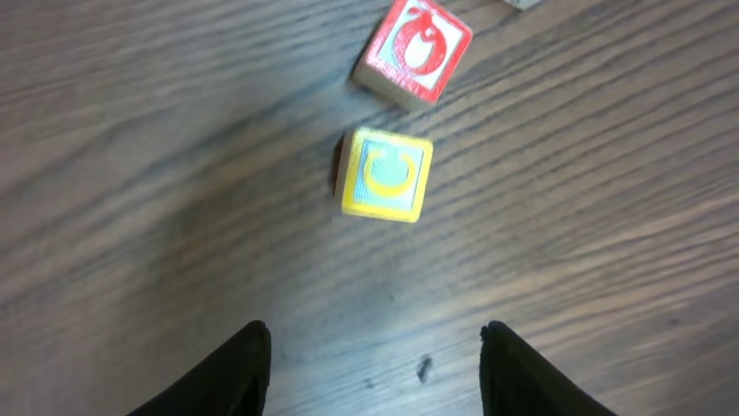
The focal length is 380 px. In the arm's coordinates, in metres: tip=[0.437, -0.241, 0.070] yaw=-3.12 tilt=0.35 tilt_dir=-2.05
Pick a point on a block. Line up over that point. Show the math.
Block: pixel (386, 157)
Where the gripper would land: (339, 258)
Gap right in the picture ≈ 0.014 m
Gap up in the picture ≈ 0.046 m
Picture right, in the arm's axes = (cos(yaw), sin(yaw)) = (cos(-3.12), sin(-3.12)) = (-1.000, -0.022)
Picture up, in the arm's axes = (-sin(yaw), cos(yaw)) = (0.022, -1.000)
Move = gap right × picture right + gap up × picture up = 0.014 × (-1.000, -0.022) + 0.046 × (0.022, -1.000) = (-0.013, -0.046) m
Goal = tip + move = (0.437, -0.241) + (-0.013, -0.046) = (0.424, -0.287) m
Distance to move = √((-0.013)² + (-0.046)²) = 0.048 m
Lined up before moving (within 0.02 m)? 0.048 ≥ 0.02, so no
